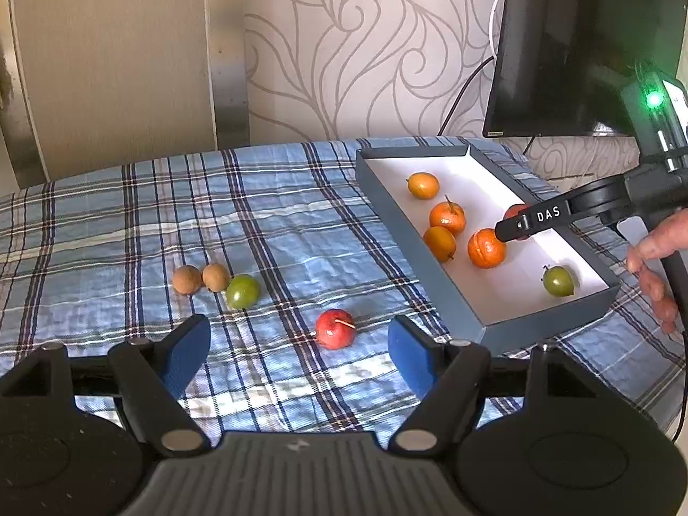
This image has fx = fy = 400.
Prompt: how far is it the blue plaid cloth at x=89, y=242 to the dark monitor at x=588, y=19
In cm, please.
Response: 98.9 centimeters

Prompt: How wide does the hand have to open to take the small red fruit at x=334, y=330? In cm, please.
Response: 3.0 centimeters

Prompt: Estimate the distance that separates the blue-walled tray at x=413, y=237 and the green fruit at x=243, y=291. In cm, please.
Response: 15.5 centimeters

